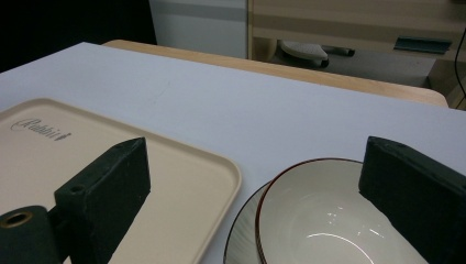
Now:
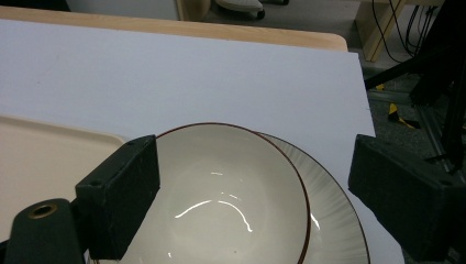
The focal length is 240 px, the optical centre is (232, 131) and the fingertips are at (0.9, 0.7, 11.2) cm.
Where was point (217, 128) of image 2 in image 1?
[344, 164]
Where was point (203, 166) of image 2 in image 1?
[325, 200]
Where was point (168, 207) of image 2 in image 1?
[290, 231]
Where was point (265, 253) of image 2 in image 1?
out of view
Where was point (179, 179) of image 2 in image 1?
[301, 210]
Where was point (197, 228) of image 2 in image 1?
[315, 258]
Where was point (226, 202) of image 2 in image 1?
[343, 238]
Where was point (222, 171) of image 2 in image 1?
[343, 205]
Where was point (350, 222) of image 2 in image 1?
out of view
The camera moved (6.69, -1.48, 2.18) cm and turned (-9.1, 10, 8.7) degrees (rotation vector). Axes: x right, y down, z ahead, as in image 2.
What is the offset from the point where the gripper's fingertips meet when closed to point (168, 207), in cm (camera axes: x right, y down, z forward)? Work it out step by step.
Match in image 1: (290, 231)
Lens distortion: small
Corrected for the turn = (290, 231) rotated by (9.1, -10, -8.7) degrees = (256, 181)
Parallax in x = 256 - 168 = 88 px
Pixels from centre = 256 - 232 = 24 px
Depth = (focal length * move right - pixels from centre * move ahead) / parallax = (240 * 6.69 - 24 * 2.18) / 88 = (1605.6 - 52.32) / 88 = 1553.28 / 88 = 17.7 cm
Right of the camera = (x - centre x) * depth / focal length = (168 - 232) * 17.7 / 240 = -4.7 cm
Down from the camera = (y - centre y) * depth / focal length = (207 - 131) * 17.7 / 240 = 5.6 cm
From the fingertips = (right, down, depth) - fingertips = (-4.7, 5.6, 17.7) - (0.9, 0.7, 11.2) = (-5.6, 4.9, 6.5) cm
Between the fingers? no
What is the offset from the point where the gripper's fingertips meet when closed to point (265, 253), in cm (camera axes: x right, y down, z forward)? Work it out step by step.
Match in image 1: out of view, so can't triangulate
Estimated depth ≈ 16.0 cm
Right of the camera = (x - centre x) * depth / focal length = (265 - 232) * 16.0 / 240 = 2.2 cm
Down from the camera = (y - centre y) * depth / focal length = (253 - 131) * 16.0 / 240 = 8.1 cm
From the fingertips = (right, down, depth) - fingertips = (2.2, 8.1, 16.0) - (0.9, 0.7, 11.2) = (1.3, 7.4, 4.8) cm
Between the fingers? no
